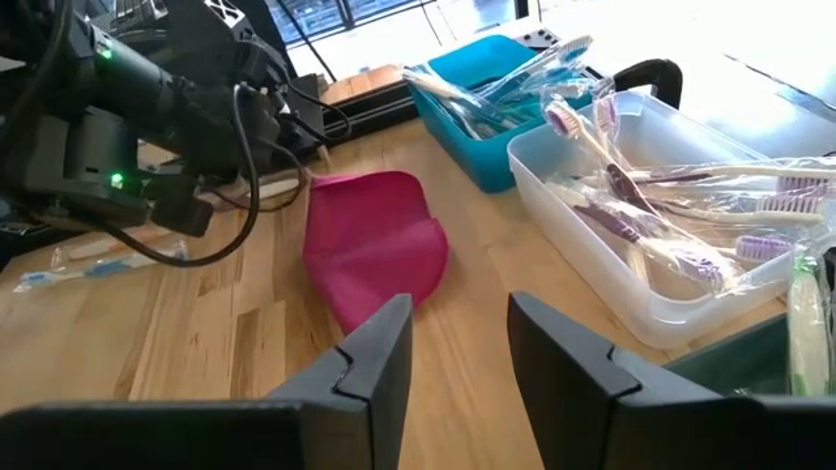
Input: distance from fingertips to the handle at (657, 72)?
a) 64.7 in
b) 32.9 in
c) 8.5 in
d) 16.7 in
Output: d
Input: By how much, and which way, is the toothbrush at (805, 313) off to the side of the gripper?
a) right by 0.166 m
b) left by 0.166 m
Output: a
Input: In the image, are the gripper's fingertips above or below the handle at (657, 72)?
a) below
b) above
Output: a
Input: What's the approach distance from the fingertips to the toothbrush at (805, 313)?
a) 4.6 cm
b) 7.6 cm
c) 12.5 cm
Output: b
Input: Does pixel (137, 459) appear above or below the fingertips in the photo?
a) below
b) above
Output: a
